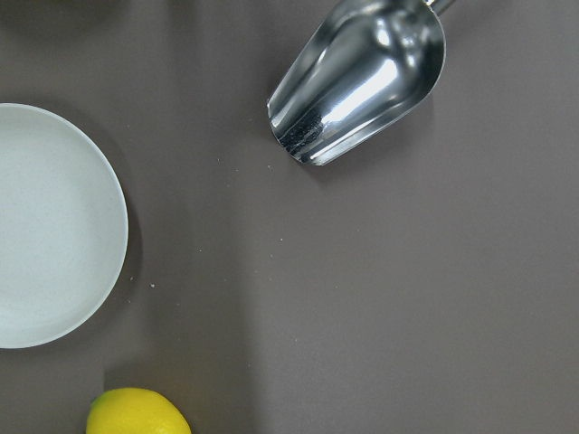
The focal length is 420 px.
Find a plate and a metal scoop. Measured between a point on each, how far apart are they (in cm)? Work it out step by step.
Plate: pixel (55, 226), depth ≈ 36.3 cm
Metal scoop: pixel (363, 80), depth ≈ 32.7 cm
Gap across the image ≈ 28.5 cm
Depth gap = 36.3 − 32.7 = 3.6 cm
Total distance = √(gap across the image² + depth gap²) = √(28.5² + 3.6²) = 28.7 cm
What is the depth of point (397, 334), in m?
0.36
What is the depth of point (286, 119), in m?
0.34
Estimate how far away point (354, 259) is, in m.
0.36
